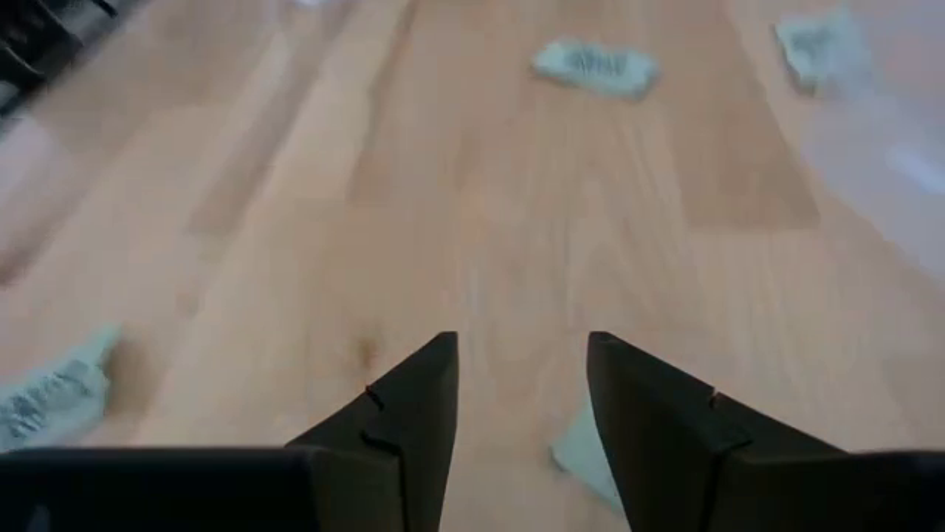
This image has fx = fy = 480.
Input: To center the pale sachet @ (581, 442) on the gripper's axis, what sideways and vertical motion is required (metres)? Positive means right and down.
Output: [0.020, 0.041]
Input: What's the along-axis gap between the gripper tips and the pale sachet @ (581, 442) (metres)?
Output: 0.017
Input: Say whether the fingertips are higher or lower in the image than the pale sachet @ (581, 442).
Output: Higher.
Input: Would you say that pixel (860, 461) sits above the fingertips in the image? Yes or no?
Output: No.
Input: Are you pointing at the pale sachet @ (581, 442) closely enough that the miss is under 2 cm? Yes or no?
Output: No.
